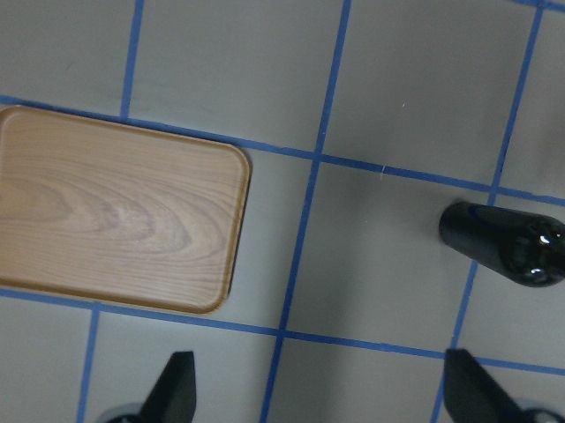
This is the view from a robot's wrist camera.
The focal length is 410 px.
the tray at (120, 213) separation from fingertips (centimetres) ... 41.5
